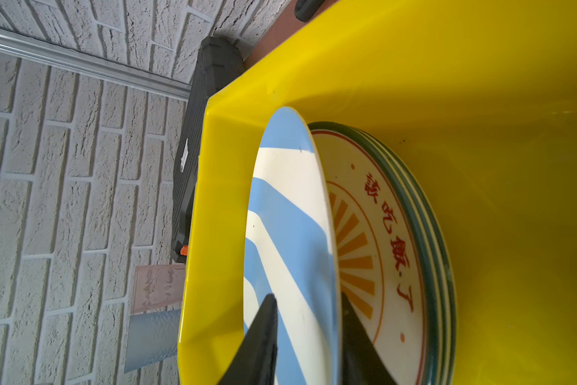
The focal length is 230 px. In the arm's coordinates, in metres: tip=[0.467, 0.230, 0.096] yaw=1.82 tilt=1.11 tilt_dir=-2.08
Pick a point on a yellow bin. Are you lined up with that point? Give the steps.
Yellow bin: at (523, 151)
Where the gripper would land if lowered vertically: (310, 303)
Error right in the picture ~ 0.059 m
Error up in the picture ~ 0.059 m
Picture right, in the arm's axes = (cos(yaw), sin(yaw)) = (cos(1.82), sin(1.82)) = (-0.247, 0.969)
Picture up, in the arm's axes = (-sin(yaw), cos(yaw)) = (-0.969, -0.247)
Move = error right * picture right + error up * picture up = 0.059 * (-0.247, 0.969) + 0.059 * (-0.969, -0.247) = (-0.072, 0.043) m
Goal = tip + move = (0.467, 0.230) + (-0.072, 0.043) = (0.395, 0.273) m
Distance to move = sqrt((-0.072)**2 + 0.043**2) = 0.084 m
Lined up (within 0.02 m)? 0.084 >= 0.02, so no
